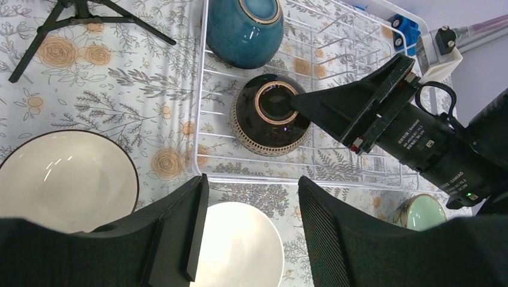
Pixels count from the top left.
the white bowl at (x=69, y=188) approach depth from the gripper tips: 63 mm
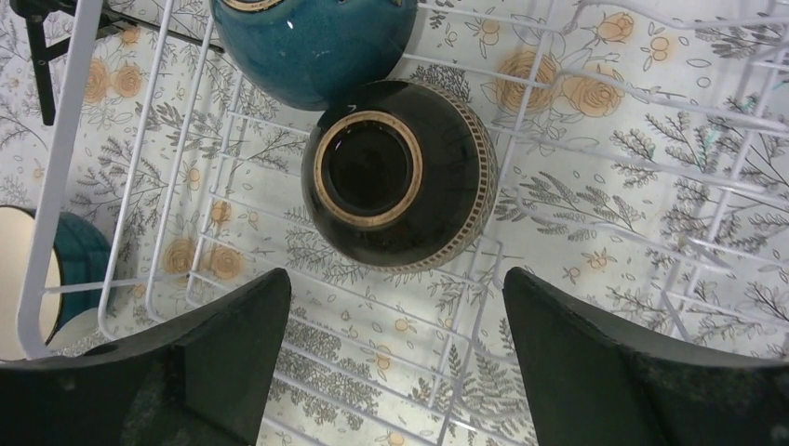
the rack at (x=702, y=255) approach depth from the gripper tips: 51 mm
